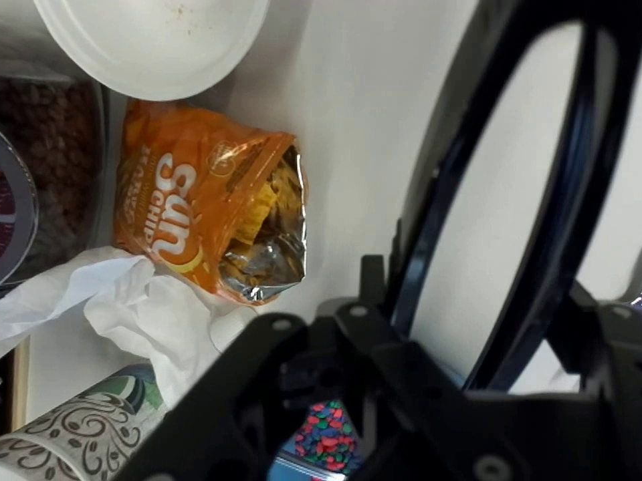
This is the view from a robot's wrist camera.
1. How wide must the gripper open to fit around the bag (inches)?
4.8
2. need distance the bag at x=177, y=194 to the cup at x=91, y=428
I need it in inches.
7.5
3. Which is closest to the camera between the cup and the bag?
bag
